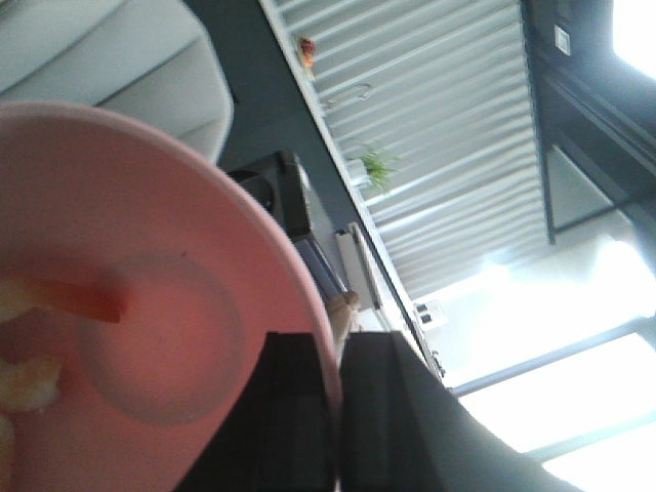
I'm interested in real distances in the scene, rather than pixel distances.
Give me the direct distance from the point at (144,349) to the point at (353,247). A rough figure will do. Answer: The estimated distance from the point at (353,247) to the point at (144,349) is 227cm.
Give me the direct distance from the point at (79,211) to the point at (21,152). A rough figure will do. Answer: The estimated distance from the point at (21,152) to the point at (79,211) is 3cm.
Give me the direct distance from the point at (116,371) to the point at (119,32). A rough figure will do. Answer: The estimated distance from the point at (119,32) to the point at (116,371) is 92cm.
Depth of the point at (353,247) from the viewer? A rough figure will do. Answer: In camera coordinates, the point at (353,247) has a depth of 244cm.
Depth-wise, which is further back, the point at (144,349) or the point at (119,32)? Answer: Looking at the point at (144,349) and the point at (119,32), the one further back is the point at (119,32).
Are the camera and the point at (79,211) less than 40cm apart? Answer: yes
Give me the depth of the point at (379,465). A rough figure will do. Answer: The point at (379,465) lies at roughly 8cm from the camera.
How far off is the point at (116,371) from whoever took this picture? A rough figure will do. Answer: The range from the camera to the point at (116,371) is 18cm.
